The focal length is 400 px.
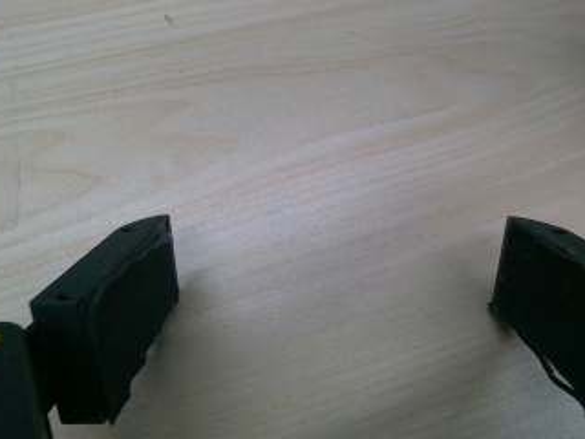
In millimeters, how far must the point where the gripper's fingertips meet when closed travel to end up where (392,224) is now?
17

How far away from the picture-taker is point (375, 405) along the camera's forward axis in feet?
0.303

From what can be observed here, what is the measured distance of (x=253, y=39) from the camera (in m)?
0.152

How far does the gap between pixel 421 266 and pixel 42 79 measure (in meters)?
0.144

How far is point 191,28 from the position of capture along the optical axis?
0.511 feet

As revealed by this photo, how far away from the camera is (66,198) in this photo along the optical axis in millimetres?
120

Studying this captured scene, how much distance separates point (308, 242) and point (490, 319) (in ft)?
0.171

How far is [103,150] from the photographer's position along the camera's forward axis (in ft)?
0.421

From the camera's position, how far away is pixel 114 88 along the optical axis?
5.56 inches

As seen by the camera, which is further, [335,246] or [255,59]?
[255,59]

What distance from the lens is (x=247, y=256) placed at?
0.362 feet

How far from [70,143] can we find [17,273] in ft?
0.146

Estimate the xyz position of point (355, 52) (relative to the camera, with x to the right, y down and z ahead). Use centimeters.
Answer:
(2.4, -6.3, 14.8)

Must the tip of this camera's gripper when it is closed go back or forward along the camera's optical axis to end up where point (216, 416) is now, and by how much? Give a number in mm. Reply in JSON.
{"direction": "back", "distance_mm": 21}

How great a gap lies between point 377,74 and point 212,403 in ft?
0.388

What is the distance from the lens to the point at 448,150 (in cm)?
12.6

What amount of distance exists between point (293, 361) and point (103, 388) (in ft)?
0.150

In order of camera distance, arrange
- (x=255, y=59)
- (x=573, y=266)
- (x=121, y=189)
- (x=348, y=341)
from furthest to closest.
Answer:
1. (x=255, y=59)
2. (x=121, y=189)
3. (x=348, y=341)
4. (x=573, y=266)

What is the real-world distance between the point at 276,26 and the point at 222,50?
24 mm

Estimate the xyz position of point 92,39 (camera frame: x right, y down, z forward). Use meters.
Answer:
(-0.077, -0.069, 0.154)

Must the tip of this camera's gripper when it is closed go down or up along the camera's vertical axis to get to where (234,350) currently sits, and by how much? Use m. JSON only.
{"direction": "down", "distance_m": 0.025}

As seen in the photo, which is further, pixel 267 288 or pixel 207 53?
pixel 207 53

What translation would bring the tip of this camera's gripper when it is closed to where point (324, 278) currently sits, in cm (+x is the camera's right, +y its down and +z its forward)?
(-0.4, 0.8, -0.6)

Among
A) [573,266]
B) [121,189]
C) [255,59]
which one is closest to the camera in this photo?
[573,266]

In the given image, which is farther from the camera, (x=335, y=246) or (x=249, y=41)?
(x=249, y=41)

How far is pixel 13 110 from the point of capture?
137 millimetres

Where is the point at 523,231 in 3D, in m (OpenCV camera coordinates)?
(0.046, 0.002, 0.077)
